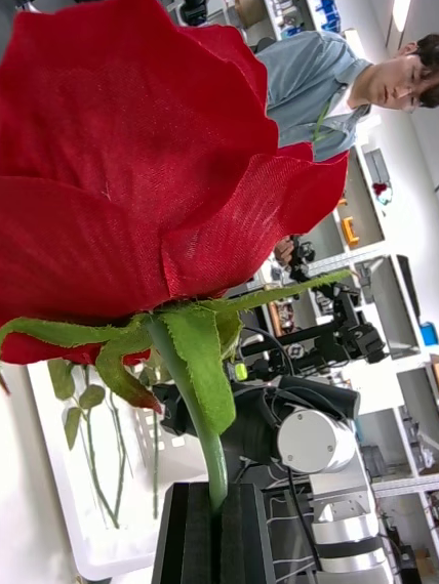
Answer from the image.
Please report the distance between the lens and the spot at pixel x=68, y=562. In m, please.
I'd say 0.504 m.
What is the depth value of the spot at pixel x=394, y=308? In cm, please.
Approximately 520.5 cm.
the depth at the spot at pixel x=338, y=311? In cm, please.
It's 109.8 cm away.
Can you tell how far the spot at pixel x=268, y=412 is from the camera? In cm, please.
It's 46.8 cm away.
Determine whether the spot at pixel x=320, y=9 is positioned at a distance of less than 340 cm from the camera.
No
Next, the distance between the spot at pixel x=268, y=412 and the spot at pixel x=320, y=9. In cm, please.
It comes to 624.2 cm.
